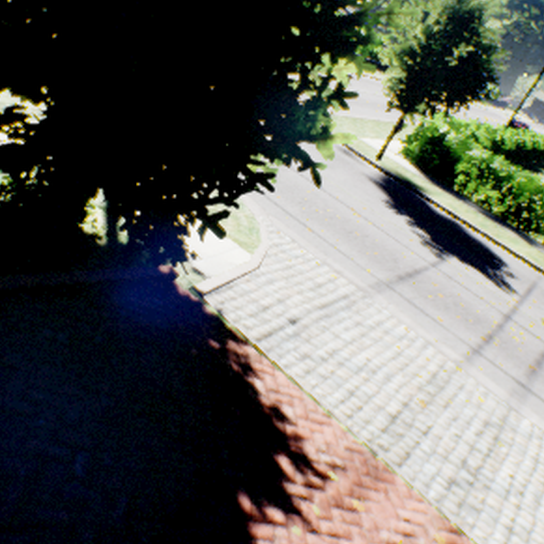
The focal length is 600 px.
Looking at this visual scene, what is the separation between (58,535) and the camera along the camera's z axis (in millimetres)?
3771

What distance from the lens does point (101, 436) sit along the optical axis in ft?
15.4

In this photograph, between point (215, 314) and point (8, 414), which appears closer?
point (8, 414)

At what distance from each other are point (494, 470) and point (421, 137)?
15.8m

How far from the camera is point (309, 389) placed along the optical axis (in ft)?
24.1

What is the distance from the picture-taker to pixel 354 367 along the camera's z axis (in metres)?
8.18

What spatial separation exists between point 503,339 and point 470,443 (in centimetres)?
422

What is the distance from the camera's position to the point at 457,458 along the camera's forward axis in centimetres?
758

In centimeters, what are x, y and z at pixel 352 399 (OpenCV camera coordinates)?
(95, 148, 759)

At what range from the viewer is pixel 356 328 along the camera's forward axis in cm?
911

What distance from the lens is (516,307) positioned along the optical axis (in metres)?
13.7

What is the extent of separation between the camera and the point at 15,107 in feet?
21.0

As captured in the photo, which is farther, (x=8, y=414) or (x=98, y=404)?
(x=98, y=404)

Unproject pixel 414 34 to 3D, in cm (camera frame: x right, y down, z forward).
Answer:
(444, -751, 1822)

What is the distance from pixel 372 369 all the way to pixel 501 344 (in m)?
4.12

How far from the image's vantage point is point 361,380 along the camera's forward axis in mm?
8014

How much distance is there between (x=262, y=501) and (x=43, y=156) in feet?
13.4

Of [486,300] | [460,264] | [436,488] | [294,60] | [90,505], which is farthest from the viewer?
[460,264]

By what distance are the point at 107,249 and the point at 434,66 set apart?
13582mm

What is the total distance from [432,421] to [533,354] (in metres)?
4.71

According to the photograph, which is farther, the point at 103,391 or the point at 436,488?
the point at 436,488

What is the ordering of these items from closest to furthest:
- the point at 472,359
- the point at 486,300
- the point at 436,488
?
1. the point at 436,488
2. the point at 472,359
3. the point at 486,300

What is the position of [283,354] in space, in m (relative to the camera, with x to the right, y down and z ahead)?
(0.12, 0.98, 7.69)
